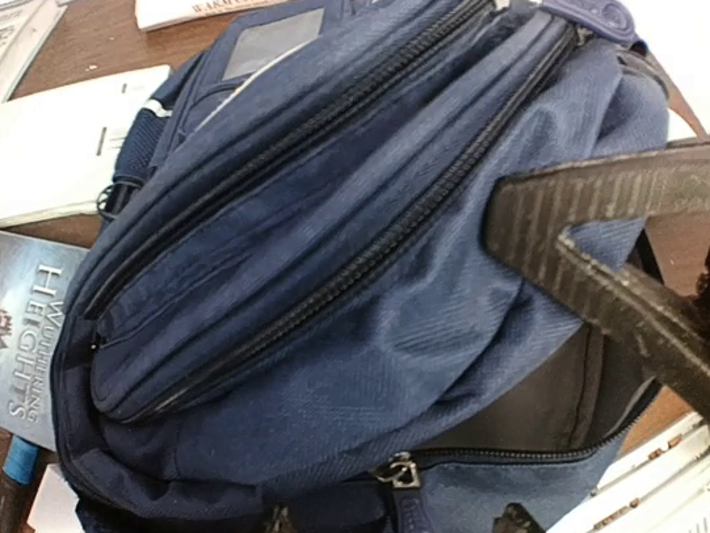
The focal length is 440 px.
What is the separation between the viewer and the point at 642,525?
0.270 m

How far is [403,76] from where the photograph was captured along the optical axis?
0.280ft

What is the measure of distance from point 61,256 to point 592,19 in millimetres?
348

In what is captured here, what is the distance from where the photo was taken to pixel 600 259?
0.262 ft

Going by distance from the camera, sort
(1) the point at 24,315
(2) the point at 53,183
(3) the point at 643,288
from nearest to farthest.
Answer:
(3) the point at 643,288 < (1) the point at 24,315 < (2) the point at 53,183

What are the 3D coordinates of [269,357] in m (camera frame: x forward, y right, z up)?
(0.094, -0.019, -0.020)

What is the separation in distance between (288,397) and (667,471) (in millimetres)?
379

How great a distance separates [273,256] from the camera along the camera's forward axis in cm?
8.8

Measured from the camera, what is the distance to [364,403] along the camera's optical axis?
8.7 centimetres

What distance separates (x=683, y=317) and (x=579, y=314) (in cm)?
2.8

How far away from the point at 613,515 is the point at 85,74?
0.669m

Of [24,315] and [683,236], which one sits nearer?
[24,315]

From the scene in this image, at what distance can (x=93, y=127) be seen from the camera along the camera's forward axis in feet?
1.147

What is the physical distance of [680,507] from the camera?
276 mm

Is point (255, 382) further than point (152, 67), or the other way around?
point (152, 67)

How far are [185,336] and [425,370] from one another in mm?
55

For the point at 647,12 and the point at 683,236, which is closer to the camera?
the point at 683,236

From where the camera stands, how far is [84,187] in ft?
1.076

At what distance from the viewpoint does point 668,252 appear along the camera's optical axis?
37.4 cm

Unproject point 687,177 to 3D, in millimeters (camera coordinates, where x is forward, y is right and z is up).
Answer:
(60, 57, 17)

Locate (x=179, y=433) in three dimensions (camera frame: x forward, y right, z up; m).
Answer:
(0.110, -0.049, -0.045)

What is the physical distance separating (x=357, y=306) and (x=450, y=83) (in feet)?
0.168

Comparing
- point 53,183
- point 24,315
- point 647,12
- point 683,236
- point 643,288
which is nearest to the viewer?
point 643,288
